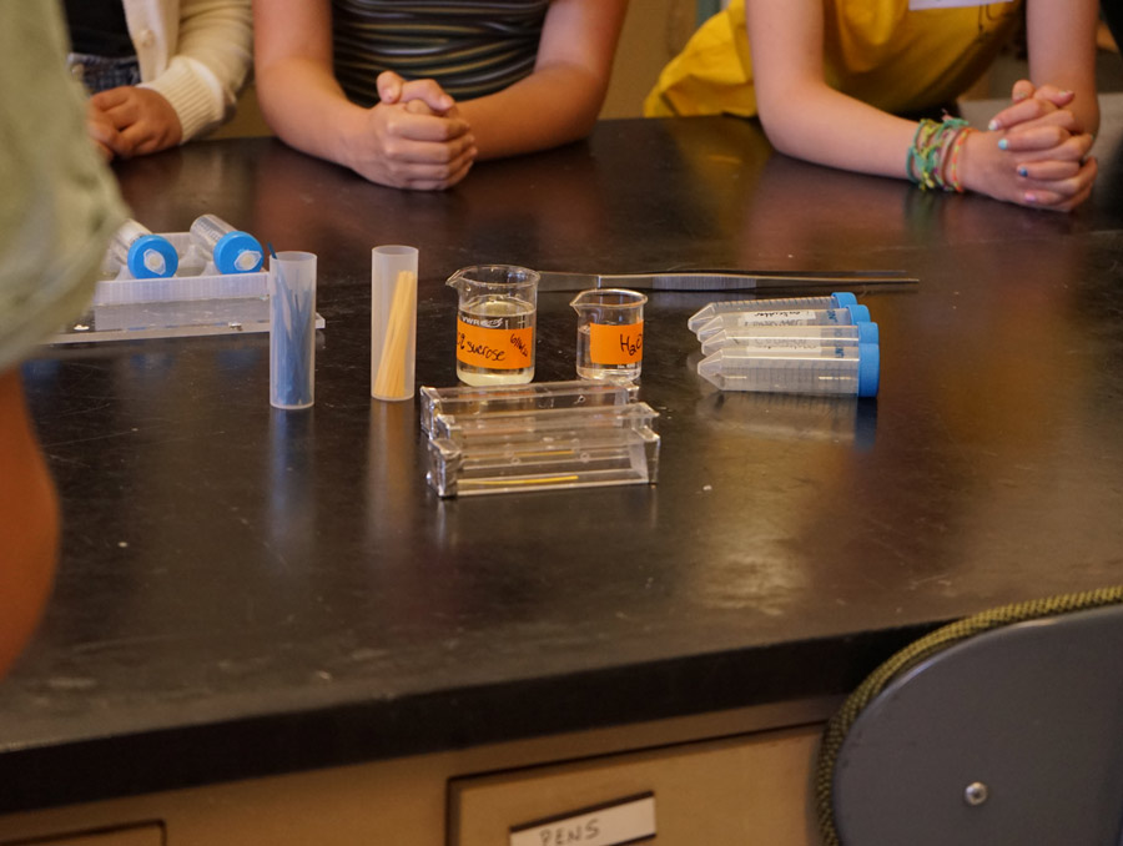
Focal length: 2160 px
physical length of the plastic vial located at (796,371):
0.4ft
